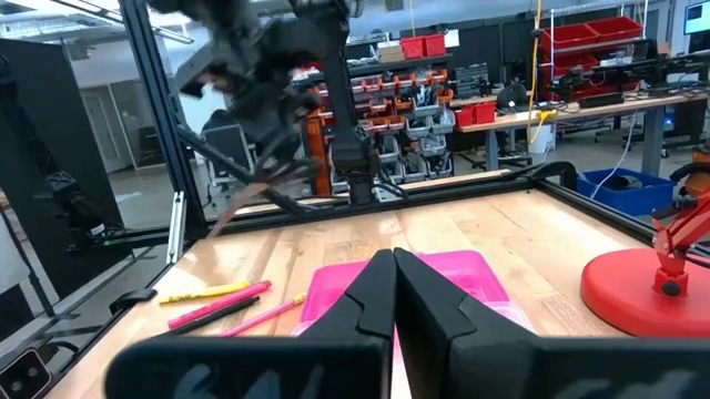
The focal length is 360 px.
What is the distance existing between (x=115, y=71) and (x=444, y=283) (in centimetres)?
538.9

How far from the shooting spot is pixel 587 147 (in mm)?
3546

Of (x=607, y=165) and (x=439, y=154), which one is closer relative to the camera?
(x=439, y=154)

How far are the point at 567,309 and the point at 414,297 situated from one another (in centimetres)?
37.1

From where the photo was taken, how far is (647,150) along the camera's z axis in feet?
8.452

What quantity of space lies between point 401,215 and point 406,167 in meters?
1.607

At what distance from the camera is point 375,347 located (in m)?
0.035

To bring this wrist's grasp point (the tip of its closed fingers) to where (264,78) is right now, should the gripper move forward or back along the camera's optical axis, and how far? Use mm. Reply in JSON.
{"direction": "forward", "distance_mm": 242}

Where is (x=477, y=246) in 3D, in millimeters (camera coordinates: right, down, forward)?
(178, 68, 535)

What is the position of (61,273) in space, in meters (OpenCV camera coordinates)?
(-1.930, 0.471, 2.329)

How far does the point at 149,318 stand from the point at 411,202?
492 millimetres

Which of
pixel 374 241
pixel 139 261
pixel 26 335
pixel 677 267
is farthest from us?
pixel 139 261

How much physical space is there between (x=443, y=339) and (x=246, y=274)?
535 millimetres

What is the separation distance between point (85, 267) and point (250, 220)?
2463 mm

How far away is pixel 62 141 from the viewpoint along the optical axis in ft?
7.531

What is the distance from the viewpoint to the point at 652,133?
2522mm

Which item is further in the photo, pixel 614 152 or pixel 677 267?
pixel 614 152

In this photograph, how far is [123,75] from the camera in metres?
4.340

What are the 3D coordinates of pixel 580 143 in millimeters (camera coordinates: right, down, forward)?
(2346, -605, 3765)

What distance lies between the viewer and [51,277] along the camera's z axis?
7.421ft

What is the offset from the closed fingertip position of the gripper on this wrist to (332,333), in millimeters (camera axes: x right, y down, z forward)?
(-15, 3, -51)

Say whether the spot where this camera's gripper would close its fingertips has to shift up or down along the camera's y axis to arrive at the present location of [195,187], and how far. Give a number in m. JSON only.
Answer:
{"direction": "up", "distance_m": 0.046}

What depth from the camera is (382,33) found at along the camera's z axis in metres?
3.948

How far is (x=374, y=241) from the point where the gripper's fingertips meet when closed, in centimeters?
49.9

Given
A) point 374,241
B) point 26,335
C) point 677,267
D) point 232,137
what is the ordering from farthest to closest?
point 232,137
point 26,335
point 374,241
point 677,267

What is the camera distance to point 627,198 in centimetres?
212.5

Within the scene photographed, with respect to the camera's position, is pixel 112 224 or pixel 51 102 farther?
pixel 51 102
